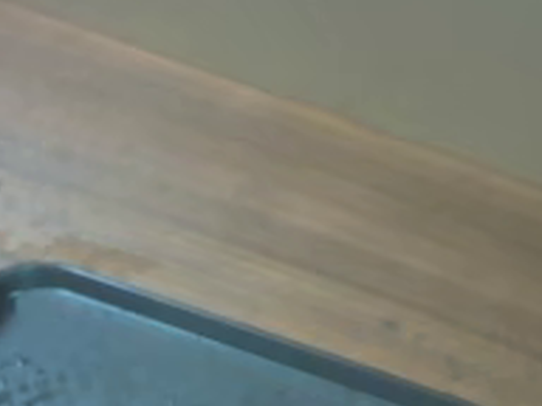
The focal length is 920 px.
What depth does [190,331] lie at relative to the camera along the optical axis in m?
0.713

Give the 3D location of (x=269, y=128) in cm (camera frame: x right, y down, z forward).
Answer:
(0.3, -7.2, 93.4)

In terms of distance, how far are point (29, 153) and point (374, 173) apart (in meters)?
0.303

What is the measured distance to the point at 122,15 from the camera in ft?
3.317

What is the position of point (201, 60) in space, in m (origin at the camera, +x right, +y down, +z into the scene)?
(-0.064, -0.144, 0.997)

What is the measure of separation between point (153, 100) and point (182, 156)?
0.093m

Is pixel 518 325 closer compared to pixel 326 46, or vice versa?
pixel 518 325

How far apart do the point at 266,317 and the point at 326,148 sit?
0.789 feet

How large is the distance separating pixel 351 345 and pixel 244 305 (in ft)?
0.298

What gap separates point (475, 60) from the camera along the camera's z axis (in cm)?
85.1

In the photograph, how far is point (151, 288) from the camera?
2.459ft

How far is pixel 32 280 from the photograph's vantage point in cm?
74.2

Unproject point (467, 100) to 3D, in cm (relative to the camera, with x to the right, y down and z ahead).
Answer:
(18.9, -10.0, 87.8)

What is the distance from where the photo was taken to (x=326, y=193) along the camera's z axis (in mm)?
861

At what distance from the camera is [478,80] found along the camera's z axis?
33.91 inches

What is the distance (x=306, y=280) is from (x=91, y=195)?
200mm

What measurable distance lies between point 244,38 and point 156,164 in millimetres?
171

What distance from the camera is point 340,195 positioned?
858mm

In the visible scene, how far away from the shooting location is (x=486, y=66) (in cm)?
84.9
